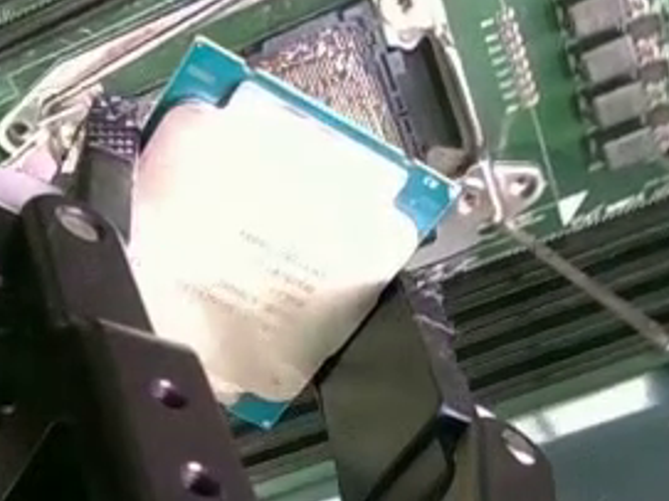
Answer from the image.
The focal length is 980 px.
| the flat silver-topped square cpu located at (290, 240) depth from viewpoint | 14.4 centimetres |
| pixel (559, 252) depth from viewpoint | 23.3 centimetres |
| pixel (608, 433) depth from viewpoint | 25.0 centimetres |
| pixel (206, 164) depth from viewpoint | 13.7 centimetres |
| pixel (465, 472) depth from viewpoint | 11.7 centimetres |
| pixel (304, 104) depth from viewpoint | 14.2 centimetres |
